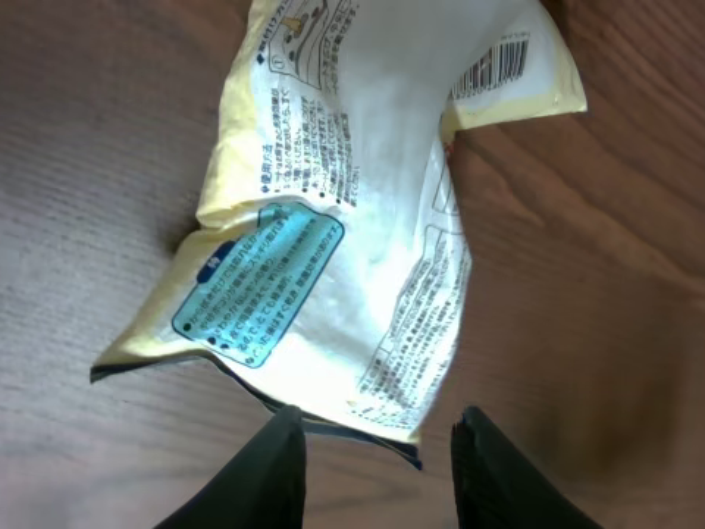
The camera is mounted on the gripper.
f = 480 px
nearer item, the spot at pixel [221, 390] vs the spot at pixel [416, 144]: the spot at pixel [416, 144]
